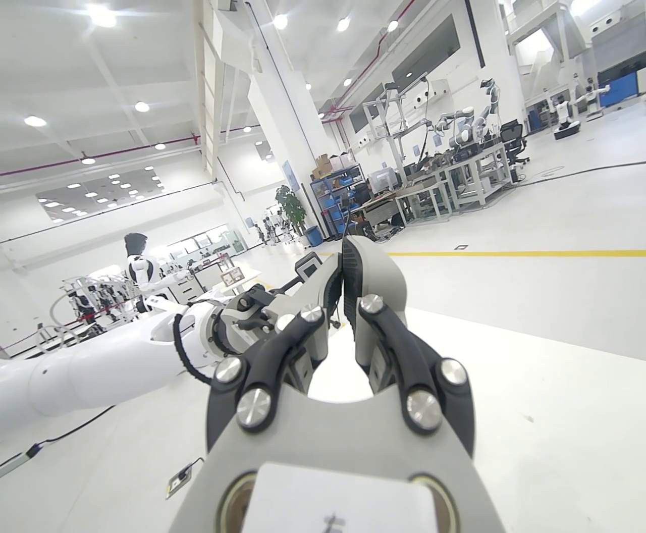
Euclidean distance point x=535, y=138 to the potted plant @ x=288, y=199 = 19 ft
the potted plant @ x=288, y=199 camera depth = 17 ft
more distant: point x=599, y=193 or point x=561, y=66 = point x=561, y=66
farther item, point x=262, y=88 vs point x=609, y=285 = point x=262, y=88
point x=535, y=138 distance to camera = 17 ft
far object point x=276, y=173 vs point x=520, y=65 = point x=276, y=173
point x=599, y=193 ↔ point x=520, y=65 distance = 13 ft
